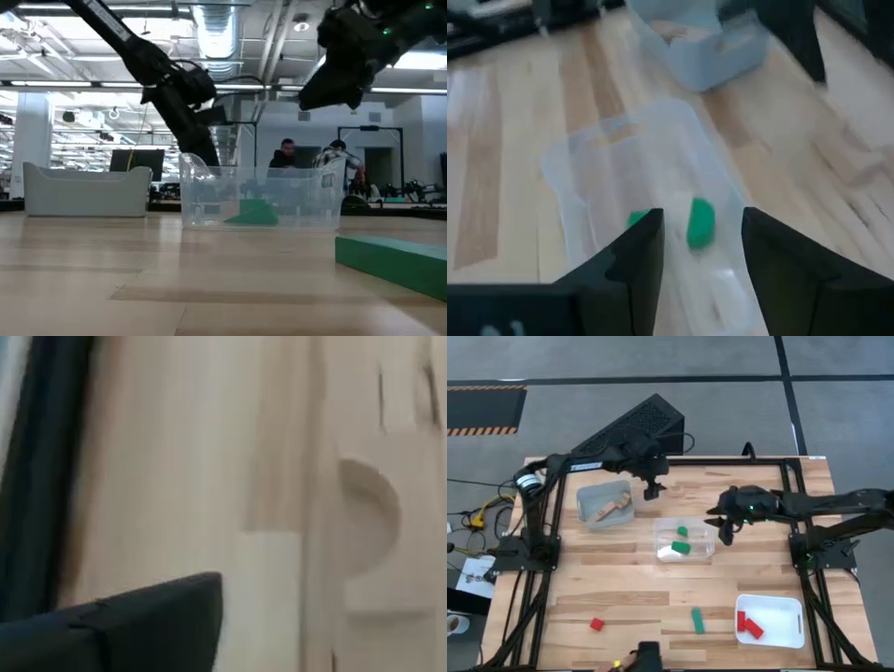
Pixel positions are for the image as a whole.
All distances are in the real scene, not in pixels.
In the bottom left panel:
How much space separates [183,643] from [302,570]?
0.364 ft

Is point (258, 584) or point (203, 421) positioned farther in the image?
point (203, 421)

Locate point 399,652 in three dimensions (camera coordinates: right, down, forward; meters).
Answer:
(0.062, 0.053, 0.169)

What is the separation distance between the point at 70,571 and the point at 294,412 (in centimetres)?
11.1

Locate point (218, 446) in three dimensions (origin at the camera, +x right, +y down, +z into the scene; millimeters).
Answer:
(-1, -24, 212)

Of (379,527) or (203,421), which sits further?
(203,421)

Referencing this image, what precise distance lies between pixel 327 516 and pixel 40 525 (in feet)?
0.361

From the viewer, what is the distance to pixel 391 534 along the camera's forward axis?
181 millimetres

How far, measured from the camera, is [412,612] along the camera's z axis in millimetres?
172

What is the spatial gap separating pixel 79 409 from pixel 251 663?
13.0cm

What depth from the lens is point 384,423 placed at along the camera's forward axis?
0.639 feet

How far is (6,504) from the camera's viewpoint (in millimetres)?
213

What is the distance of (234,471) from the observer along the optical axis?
0.206m

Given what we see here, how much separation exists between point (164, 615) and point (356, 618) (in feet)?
0.363

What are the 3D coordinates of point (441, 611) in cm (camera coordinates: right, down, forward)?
(7.8, 3.8, 16.9)

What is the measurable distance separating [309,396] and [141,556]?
0.094 meters

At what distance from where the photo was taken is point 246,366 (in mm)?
219

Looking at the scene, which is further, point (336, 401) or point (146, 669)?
point (336, 401)

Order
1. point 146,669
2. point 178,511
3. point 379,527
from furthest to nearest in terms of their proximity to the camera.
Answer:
1. point 178,511
2. point 379,527
3. point 146,669

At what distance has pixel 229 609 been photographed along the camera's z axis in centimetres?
19.1

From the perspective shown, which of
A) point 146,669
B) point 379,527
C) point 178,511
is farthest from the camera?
point 178,511

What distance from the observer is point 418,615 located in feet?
0.560

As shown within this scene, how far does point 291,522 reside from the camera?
0.194m
